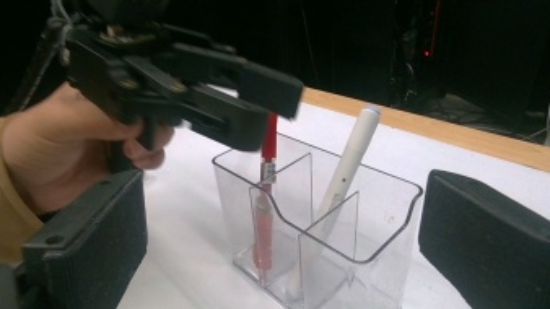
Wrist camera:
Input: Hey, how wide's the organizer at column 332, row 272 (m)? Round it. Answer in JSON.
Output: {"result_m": 0.13}
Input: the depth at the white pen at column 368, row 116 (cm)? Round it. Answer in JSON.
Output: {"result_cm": 21}
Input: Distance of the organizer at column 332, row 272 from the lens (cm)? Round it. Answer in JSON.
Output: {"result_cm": 19}
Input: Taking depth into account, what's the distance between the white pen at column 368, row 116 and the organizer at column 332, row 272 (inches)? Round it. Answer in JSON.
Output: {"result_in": 4}
